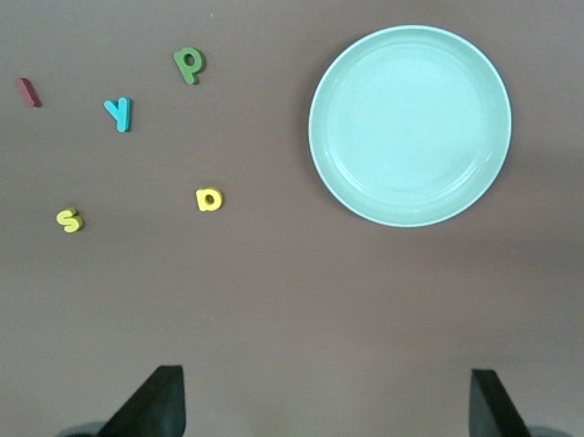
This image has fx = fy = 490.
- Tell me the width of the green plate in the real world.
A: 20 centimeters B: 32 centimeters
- A: 20 centimeters
